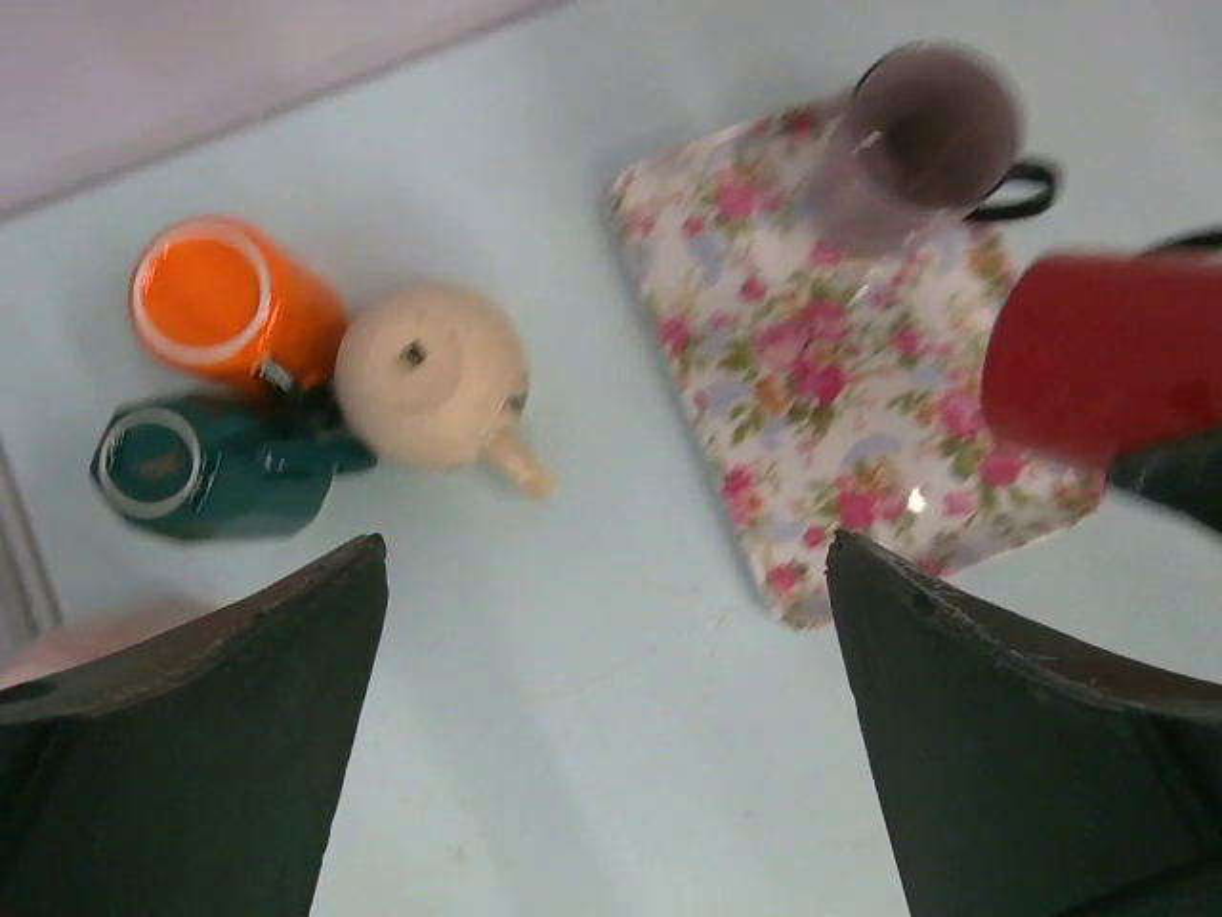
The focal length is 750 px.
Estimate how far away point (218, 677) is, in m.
0.087
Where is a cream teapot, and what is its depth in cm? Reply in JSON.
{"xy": [436, 373], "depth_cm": 36.5}
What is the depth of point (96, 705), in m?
0.071
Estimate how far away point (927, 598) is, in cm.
10.7
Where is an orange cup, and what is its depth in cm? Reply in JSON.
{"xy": [209, 295], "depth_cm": 37.1}
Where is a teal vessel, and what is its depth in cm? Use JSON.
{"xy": [189, 463], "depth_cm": 33.6}
